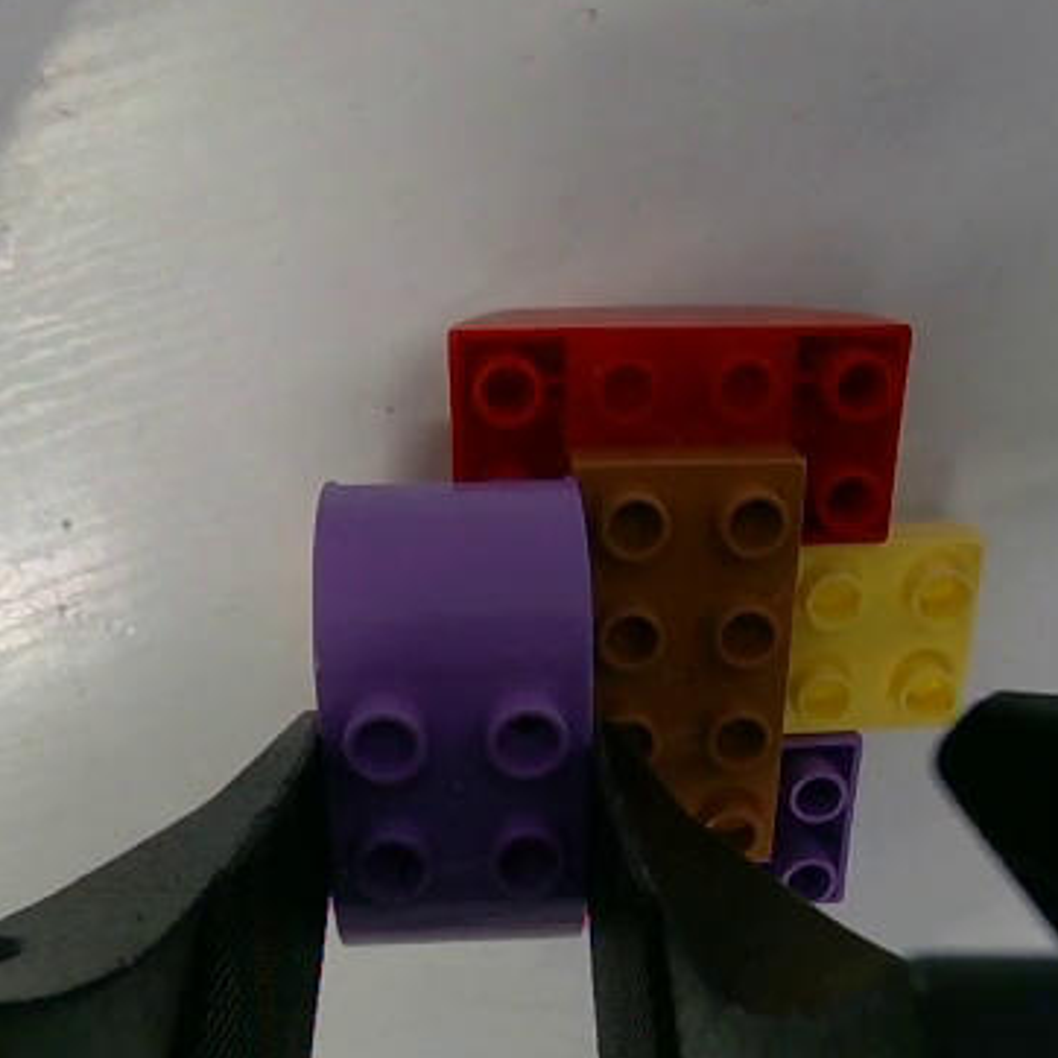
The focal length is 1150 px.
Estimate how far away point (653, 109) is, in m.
0.159
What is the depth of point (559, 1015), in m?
0.219
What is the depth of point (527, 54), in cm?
15.4
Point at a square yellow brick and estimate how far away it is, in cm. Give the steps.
Location: (887, 629)
Opposite edges: (876, 728), (894, 527)
Span in the image = √((894 − 876)² + (728 − 527)²) = 202 px
Physical span ≈ 3.0 cm
Depth = focal length × physical span / span in the image = 1150 × 3.0 / 202 = 17.1 cm
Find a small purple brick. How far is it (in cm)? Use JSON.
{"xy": [819, 813], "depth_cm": 17.1}
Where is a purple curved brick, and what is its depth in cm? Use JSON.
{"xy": [454, 682], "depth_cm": 12.7}
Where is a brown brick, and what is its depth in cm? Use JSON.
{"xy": [702, 621], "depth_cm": 14.9}
